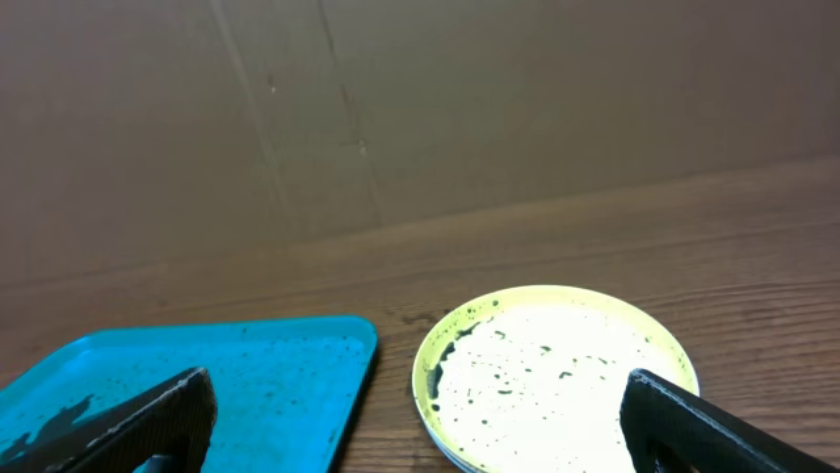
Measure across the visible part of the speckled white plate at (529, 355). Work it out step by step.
Actual size ~ 18.7 cm
Edge pixels: (412, 377), (696, 380)
Apparent size = sqrt((696 - 412)**2 + (380 - 377)**2) = 284 px
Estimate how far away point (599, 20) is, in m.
0.48
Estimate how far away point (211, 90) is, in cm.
58.3
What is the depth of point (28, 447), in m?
0.38
